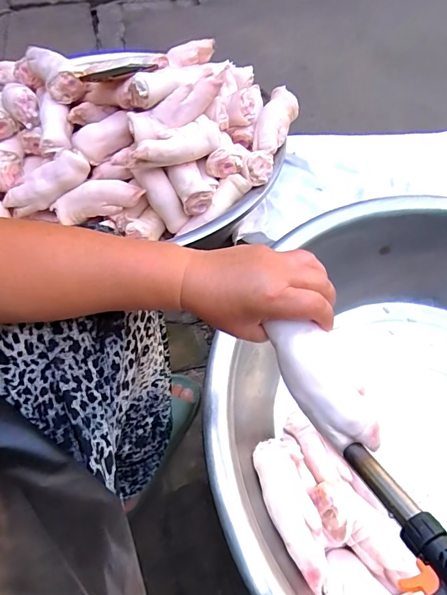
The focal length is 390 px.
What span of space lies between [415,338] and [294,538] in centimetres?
48.0

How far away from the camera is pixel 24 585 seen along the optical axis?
0.621ft

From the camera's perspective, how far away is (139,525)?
2.094ft

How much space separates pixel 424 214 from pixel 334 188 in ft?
1.294

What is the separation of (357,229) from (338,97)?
0.890 meters

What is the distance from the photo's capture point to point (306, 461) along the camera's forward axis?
0.636 meters

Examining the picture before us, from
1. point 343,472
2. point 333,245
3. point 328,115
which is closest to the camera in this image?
point 343,472

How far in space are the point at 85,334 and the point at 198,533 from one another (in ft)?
1.472

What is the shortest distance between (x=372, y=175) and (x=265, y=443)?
0.778 metres

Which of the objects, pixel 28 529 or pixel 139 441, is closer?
pixel 28 529

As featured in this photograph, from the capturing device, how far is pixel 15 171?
756 mm

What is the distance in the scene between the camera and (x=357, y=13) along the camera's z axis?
1.584m

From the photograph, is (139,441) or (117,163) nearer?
(139,441)

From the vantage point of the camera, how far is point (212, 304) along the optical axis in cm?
33.5

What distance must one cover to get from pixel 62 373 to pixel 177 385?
0.411 meters

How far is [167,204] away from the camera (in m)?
0.753

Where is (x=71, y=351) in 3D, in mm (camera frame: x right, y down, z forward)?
(-143, 51, 366)

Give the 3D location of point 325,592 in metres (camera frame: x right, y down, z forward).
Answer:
(0.138, 0.398, 0.526)

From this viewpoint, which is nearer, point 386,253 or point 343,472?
point 343,472

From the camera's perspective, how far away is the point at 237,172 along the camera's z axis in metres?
0.766

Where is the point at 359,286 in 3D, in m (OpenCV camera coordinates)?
(0.284, -0.023, 0.816)

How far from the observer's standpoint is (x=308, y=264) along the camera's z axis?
0.344 metres

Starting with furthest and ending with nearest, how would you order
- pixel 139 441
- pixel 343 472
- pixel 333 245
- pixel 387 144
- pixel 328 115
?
pixel 328 115
pixel 387 144
pixel 333 245
pixel 343 472
pixel 139 441
